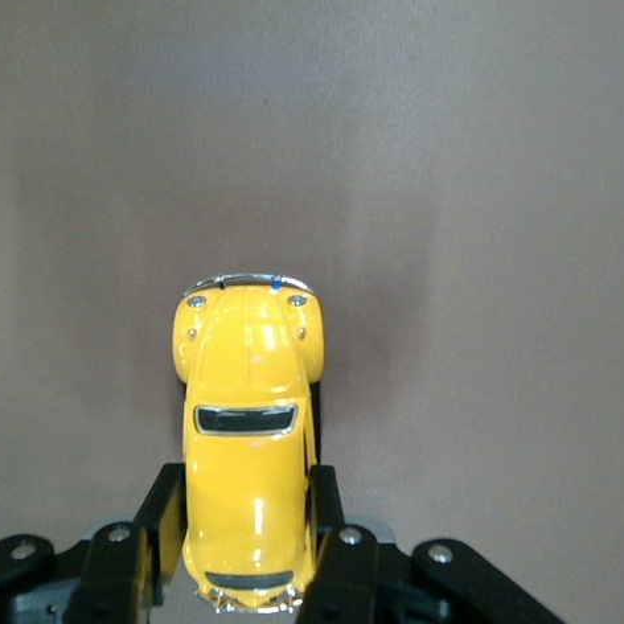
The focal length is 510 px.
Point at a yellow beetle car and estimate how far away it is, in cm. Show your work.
Location: (247, 329)
Opposite edges: (184, 442), (319, 442)
Apparent span = 319 − 184 = 135 px
Actual span ≈ 3.9 cm
Depth = focal length × actual span ÷ apparent span = 510 × 3.9 ÷ 135 = 14.7 cm
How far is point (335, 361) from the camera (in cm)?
16.8
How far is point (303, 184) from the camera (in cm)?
16.2
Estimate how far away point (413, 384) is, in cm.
16.8
